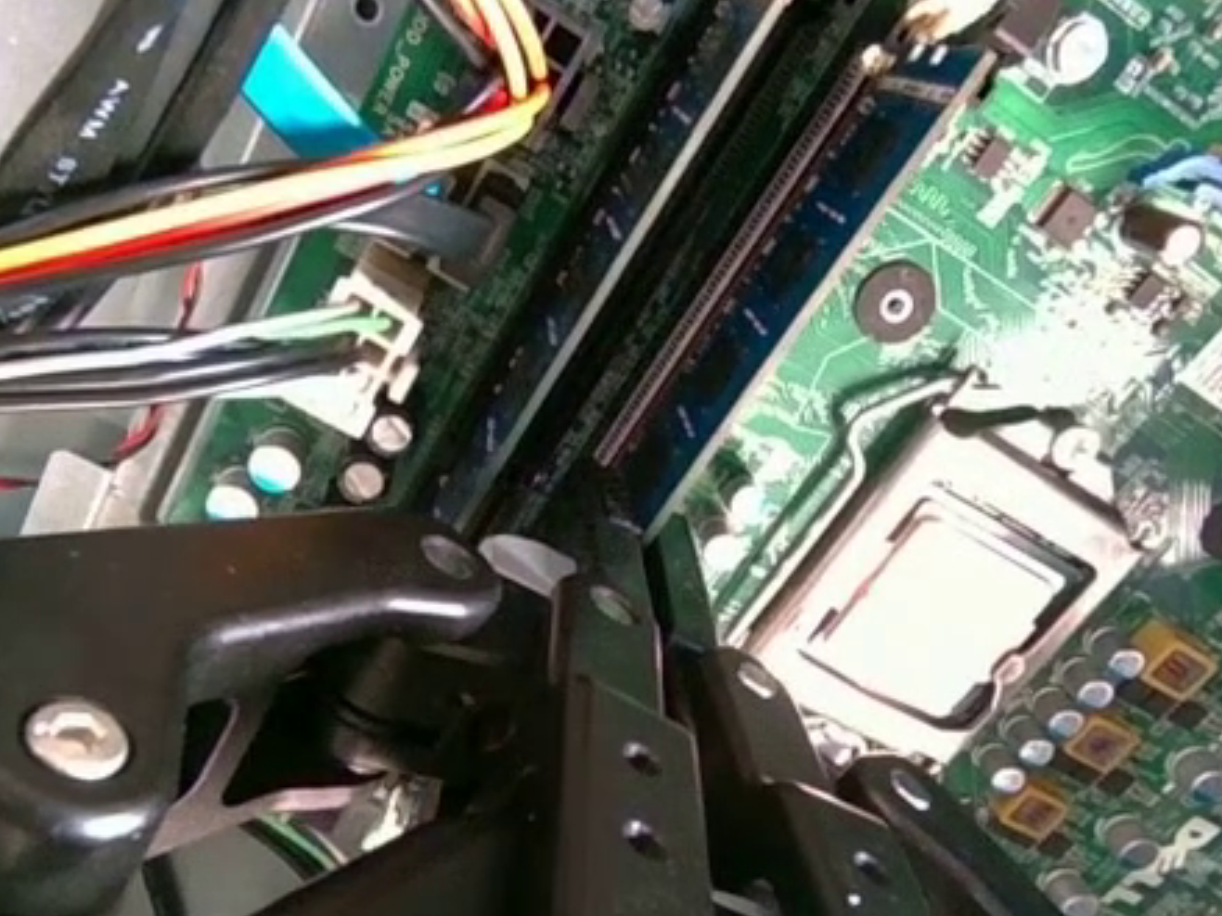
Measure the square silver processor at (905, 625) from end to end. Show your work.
Actual size ~ 5.5 cm
Edge pixels: (819, 714), (1054, 473)
Size in the image = sqrt((1054 - 819)**2 + (714 - 473)**2) = 337 px
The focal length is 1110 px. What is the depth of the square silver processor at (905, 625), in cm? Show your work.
Depth = focal length * actual size / size in the image = 1110 * 5.5 / 337 = 18.1 cm
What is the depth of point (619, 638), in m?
0.12
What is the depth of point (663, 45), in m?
0.14
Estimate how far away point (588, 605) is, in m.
0.12
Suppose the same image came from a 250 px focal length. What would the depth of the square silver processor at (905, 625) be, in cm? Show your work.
Depth = focal length * actual size / size in the image = 250 * 5.5 / 337 = 4.1 cm
